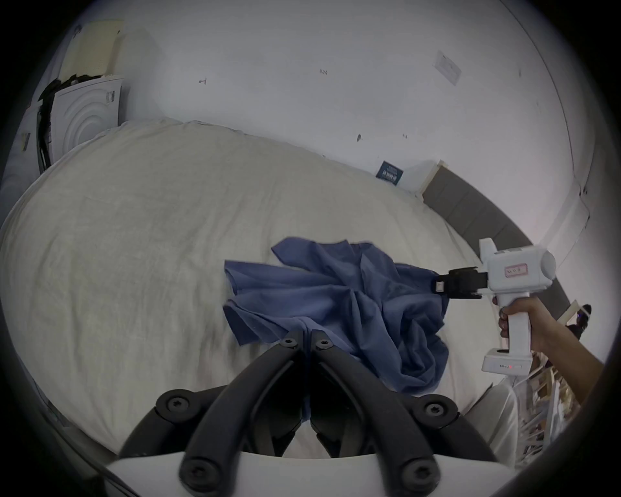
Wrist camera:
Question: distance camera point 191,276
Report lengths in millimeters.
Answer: 206mm

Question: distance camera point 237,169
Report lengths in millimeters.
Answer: 443mm

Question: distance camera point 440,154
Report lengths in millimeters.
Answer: 978mm

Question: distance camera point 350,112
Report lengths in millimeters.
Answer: 832mm

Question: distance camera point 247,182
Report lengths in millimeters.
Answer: 413mm

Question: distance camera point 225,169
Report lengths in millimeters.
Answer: 424mm

